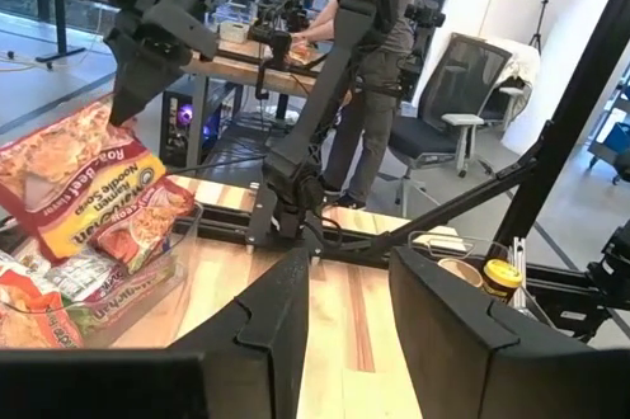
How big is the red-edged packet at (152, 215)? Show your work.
True size ~ 12.1 cm
Edge pixels: (111, 256), (181, 187)
Size in pixels = sqrt((181 - 111)**2 + (256 - 187)**2) = 98 px
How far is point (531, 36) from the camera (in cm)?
384.8
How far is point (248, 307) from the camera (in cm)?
7.1
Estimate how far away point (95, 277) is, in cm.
42.6
